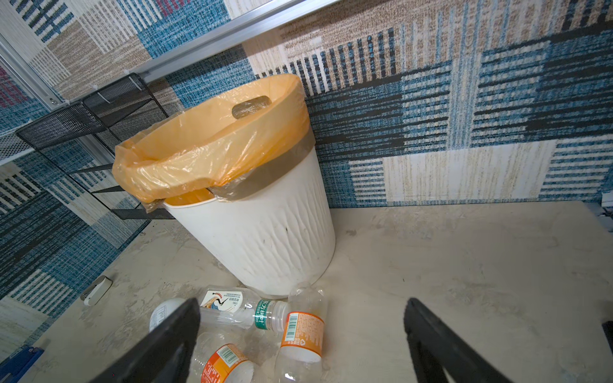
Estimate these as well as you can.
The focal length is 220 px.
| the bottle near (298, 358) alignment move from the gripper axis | 0.3 cm left; 22.5 cm down. |
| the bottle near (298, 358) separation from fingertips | 24.6 cm. |
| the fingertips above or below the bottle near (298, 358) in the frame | Above. |
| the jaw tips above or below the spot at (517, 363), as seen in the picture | Above. |
